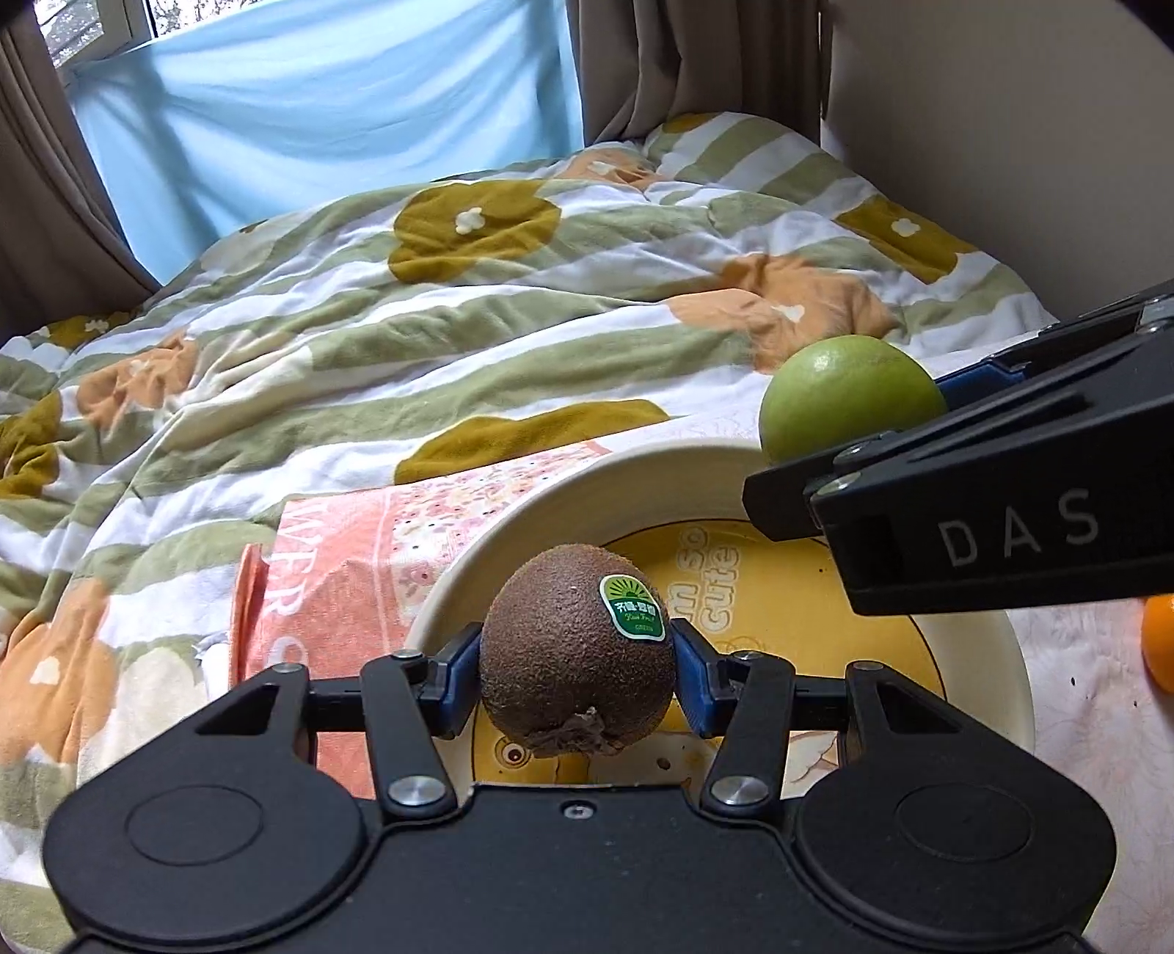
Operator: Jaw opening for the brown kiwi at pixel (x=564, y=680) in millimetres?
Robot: about 45 millimeters
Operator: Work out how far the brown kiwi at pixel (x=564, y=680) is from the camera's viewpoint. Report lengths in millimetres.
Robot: about 113 millimeters
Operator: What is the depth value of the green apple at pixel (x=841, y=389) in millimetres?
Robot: about 114 millimeters
